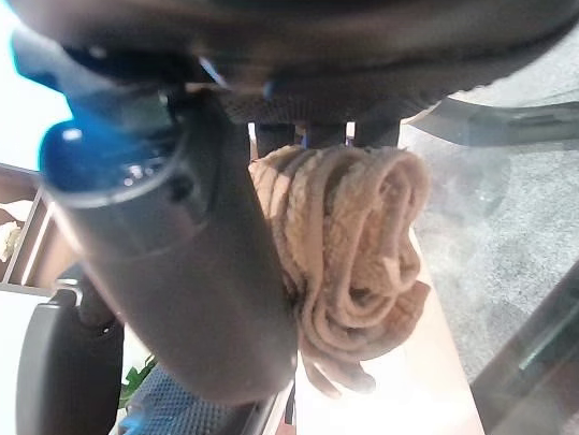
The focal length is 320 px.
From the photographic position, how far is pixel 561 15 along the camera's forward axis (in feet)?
0.149

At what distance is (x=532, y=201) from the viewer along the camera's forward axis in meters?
0.614

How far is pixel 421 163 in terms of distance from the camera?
0.240 ft

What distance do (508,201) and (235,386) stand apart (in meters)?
0.740

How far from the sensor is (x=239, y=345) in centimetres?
8.0

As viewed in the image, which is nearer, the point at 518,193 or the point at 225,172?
the point at 225,172

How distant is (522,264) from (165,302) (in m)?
0.706

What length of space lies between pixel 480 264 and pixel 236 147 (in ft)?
2.475

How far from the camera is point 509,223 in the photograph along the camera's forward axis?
0.645 m

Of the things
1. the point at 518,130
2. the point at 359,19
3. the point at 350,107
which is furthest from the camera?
the point at 518,130

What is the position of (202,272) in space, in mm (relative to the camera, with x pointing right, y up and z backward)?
(-18, -11, -66)

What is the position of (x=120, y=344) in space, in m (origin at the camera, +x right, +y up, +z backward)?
(-0.088, -0.066, -0.171)

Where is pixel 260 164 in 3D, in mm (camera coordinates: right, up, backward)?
(-8, 14, -86)

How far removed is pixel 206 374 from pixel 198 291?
0.028 m

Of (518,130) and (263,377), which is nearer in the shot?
(263,377)

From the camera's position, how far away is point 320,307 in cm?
8.3

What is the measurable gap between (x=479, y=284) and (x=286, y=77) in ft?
2.484

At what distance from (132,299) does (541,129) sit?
2.368ft

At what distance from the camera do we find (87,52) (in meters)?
0.050

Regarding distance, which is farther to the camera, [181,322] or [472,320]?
[472,320]

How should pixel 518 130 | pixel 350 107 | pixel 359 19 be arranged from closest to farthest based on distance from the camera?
pixel 359 19
pixel 350 107
pixel 518 130

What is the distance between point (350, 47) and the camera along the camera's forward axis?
0.160 feet

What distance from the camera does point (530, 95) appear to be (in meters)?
0.670
